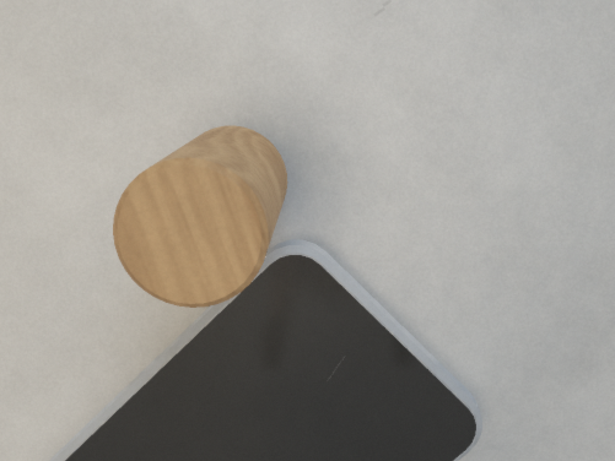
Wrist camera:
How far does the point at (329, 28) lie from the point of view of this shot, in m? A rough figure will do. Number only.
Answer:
0.16
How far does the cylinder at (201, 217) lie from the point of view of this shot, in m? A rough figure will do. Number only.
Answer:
0.12
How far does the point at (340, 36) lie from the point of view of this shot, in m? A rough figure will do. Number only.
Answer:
0.16
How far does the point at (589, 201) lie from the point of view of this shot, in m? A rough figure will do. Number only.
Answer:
0.17
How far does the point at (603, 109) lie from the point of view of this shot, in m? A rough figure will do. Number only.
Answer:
0.17
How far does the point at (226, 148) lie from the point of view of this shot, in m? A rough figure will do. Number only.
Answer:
0.13
